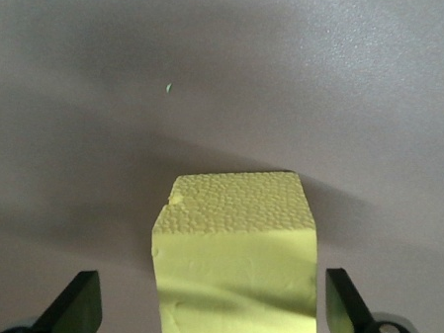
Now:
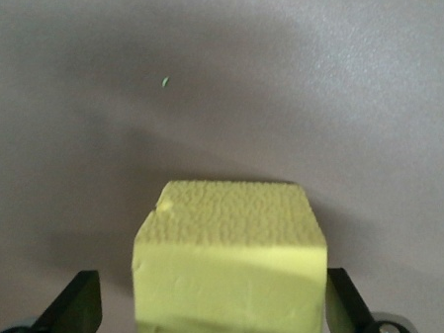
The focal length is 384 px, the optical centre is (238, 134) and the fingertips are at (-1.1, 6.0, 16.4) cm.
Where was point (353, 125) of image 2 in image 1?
[341, 116]
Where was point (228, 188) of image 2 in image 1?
[231, 179]
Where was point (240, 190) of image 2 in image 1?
[242, 180]
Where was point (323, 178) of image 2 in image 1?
[317, 164]
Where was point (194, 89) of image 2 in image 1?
[195, 87]
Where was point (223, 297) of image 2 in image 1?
[231, 275]
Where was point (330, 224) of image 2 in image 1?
[325, 205]
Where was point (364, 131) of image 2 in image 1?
[351, 121]
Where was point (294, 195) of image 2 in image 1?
[290, 182]
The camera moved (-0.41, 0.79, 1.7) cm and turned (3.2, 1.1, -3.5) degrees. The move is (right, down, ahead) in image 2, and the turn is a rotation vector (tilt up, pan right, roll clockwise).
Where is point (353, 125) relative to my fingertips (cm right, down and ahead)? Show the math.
In image 1: (341, 116)
Lens distortion: small
With the camera's turn undone = (341, 116) rotated by (-3.2, -1.1, 3.5) degrees = (333, 144)
Disparity in x = 333 - 353 = -20 px
Pixels from centre = 333 - 238 = 95 px
Depth = (focal length * move right - pixels from centre * move ahead) / disparity = (384 * (-0.41) - 95 * 1.7) / (-20) = (-157.44 - 161.5) / (-20) = -318.94 / (-20) = 15.9 cm
Right of the camera = (x - centre x) * depth / focal length = (353 - 238) * 15.9 / 384 = 4.8 cm
Down from the camera = (y - centre y) * depth / focal length = (125 - 134) * 15.9 / 384 = -0.4 cm
Offset = (right, down, depth) - fingertips = (4.8, -0.4, 15.9) - (-1.1, 6.0, 16.4) = (5.9, -6.4, -0.5) cm
Would the fingertips close on that exact spot? no
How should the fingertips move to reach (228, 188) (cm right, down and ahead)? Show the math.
In image 1: (231, 179)
Lens distortion: small
With the camera's turn undone = (231, 179) rotated by (-3.2, -1.1, 3.5) degrees = (220, 200)
Disparity in y = 200 - 188 = 12 px
Pixels from centre = 200 - 134 = 66 px
Depth = (focal length * move down - pixels from centre * move ahead) / disparity = (384 * 0.79 - 66 * 1.7) / 12 = (303.36 - 112.2) / 12 = 191.16 / 12 = 15.9 cm
Right of the camera = (x - centre x) * depth / focal length = (228 - 238) * 15.9 / 384 = -0.4 cm
Down from the camera = (y - centre y) * depth / focal length = (188 - 134) * 15.9 / 384 = 2.2 cm
Offset = (right, down, depth) - fingertips = (-0.4, 2.2, 15.9) - (-1.1, 6.0, 16.4) = (0.7, -3.8, -0.5) cm
Would the fingertips close on that exact spot? no
